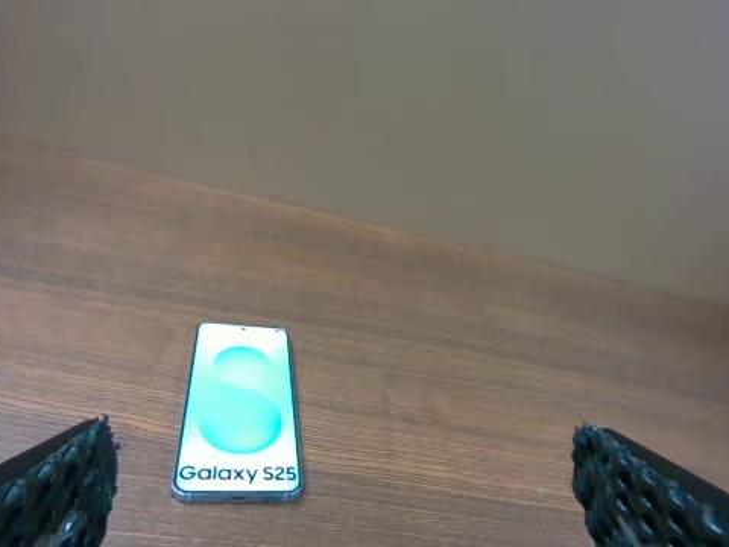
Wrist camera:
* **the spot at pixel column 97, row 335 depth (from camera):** 34cm
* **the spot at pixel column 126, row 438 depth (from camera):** 28cm
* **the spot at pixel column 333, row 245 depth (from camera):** 55cm
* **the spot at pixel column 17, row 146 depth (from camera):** 55cm
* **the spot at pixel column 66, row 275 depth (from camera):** 38cm
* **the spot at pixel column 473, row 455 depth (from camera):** 34cm
